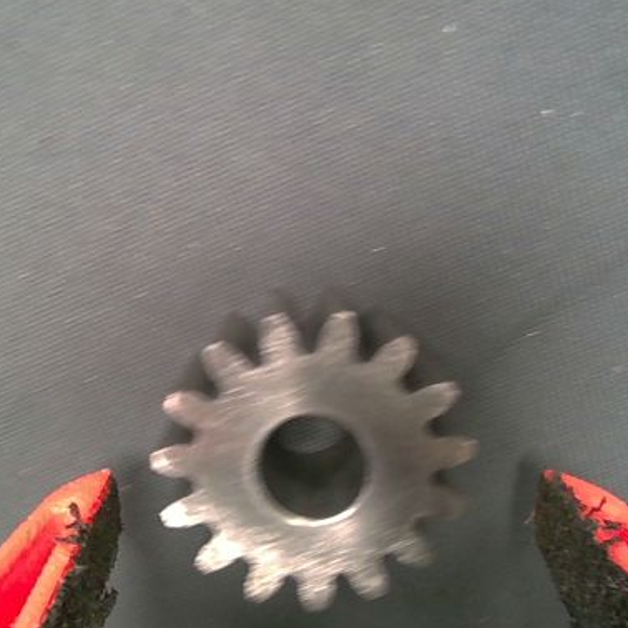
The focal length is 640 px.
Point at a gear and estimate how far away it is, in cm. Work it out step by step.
Location: (294, 382)
Opposite edges: (287, 577), (344, 312)
Size in the image = sqrt((344 - 287)**2 + (577 - 312)**2) = 271 px
Physical size ~ 4.2 cm
Distance from the camera = focal length * physical size / size in the image = 640 * 4.2 / 271 = 9.9 cm
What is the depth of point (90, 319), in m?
0.104
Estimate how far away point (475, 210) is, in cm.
10.0
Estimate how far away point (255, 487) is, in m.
0.095
